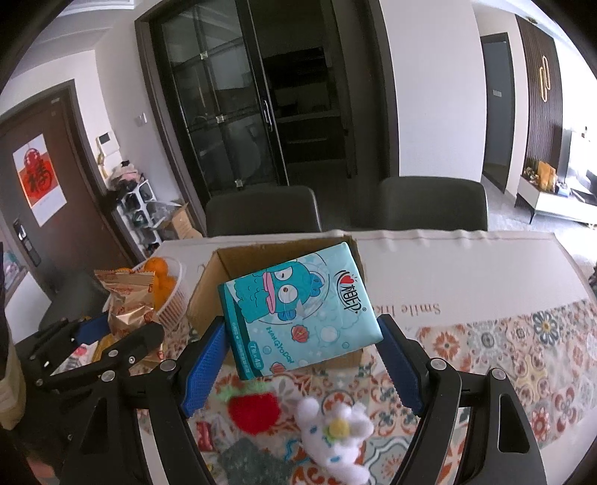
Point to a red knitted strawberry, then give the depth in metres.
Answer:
(254, 408), 0.252 metres

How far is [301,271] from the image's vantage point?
10.9cm

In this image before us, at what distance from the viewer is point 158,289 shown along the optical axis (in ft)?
1.351

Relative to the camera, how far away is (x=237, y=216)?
0.678 metres

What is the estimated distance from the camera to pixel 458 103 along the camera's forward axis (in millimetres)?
850

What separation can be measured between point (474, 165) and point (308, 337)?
5.188ft

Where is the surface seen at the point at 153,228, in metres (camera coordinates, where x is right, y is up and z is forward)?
(-1.197, 0.228, 1.574)

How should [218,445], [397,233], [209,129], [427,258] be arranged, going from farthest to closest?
[209,129]
[397,233]
[427,258]
[218,445]

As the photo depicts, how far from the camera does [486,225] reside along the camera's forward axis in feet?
1.761

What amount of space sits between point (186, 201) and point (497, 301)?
76.56 inches

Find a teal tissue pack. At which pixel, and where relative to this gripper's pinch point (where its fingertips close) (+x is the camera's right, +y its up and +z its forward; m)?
(298, 302), offset (-0.003, 0.016, -0.026)

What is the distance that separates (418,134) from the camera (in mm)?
1053

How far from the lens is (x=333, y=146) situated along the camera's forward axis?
9.590 feet

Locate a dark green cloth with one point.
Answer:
(254, 466)

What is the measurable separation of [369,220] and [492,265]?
1399 mm

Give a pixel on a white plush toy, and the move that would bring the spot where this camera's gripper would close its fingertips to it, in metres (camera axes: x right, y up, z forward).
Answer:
[334, 437], offset (0.037, -0.178, 0.082)

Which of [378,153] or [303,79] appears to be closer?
[378,153]

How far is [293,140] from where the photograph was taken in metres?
2.971

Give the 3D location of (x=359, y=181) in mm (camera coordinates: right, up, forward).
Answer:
(416, 549, 1584)

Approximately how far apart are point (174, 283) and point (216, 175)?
1.318 m

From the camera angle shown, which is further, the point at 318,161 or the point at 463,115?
the point at 318,161

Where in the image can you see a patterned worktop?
(522, 354)
